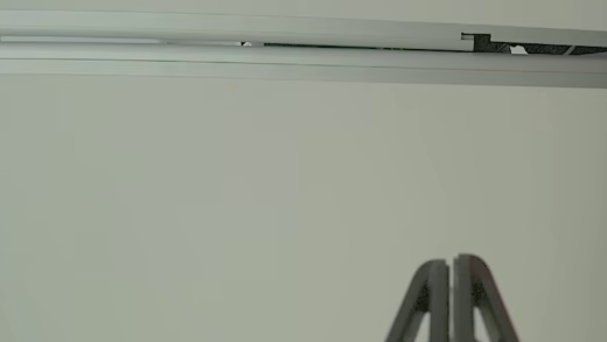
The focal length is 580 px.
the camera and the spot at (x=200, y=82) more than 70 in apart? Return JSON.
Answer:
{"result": false}
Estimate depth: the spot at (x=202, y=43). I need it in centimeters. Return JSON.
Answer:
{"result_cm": 75.6}
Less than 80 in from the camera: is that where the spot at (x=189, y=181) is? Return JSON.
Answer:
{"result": true}
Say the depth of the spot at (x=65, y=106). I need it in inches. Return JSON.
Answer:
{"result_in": 32.6}
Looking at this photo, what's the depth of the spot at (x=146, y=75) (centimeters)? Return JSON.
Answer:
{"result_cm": 78.1}
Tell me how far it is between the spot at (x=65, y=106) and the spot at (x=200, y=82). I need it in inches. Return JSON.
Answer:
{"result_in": 7.2}
